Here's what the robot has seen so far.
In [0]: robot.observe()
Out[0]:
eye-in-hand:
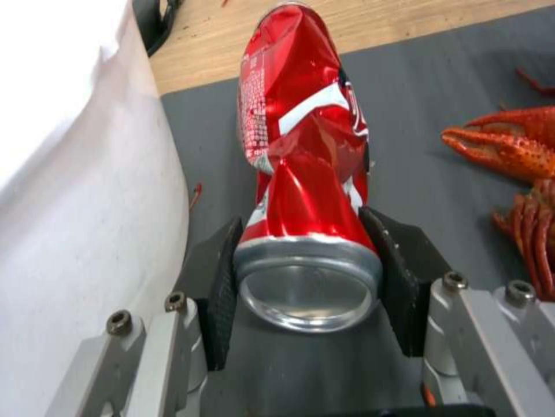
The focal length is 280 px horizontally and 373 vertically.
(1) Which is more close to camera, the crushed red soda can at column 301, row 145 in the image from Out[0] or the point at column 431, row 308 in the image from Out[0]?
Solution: point at column 431, row 308 in the image from Out[0]
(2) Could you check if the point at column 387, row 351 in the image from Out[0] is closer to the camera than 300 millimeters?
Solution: yes
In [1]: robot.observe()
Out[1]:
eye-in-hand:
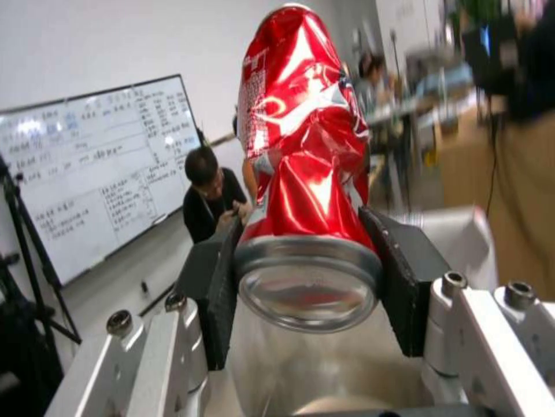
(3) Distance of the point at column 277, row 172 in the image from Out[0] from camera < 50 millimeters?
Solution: no
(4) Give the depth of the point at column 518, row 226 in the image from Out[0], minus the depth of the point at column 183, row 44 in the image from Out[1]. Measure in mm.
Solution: -2501
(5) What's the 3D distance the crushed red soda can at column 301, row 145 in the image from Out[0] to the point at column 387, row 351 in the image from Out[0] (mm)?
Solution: 77
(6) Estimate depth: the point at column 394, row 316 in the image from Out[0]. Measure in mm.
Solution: 95
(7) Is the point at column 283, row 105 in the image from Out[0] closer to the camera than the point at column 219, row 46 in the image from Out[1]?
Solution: yes
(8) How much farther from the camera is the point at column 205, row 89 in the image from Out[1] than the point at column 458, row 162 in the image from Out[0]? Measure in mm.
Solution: 2623
